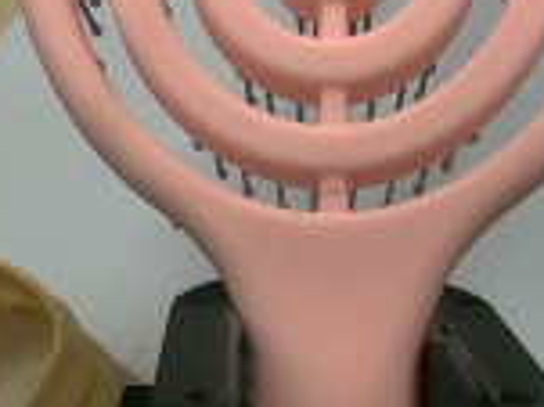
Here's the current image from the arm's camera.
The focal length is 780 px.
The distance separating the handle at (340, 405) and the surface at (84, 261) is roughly 10.8 inches.
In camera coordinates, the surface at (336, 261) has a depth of 3.1 inches.
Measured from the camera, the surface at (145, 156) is 3.3 inches away.
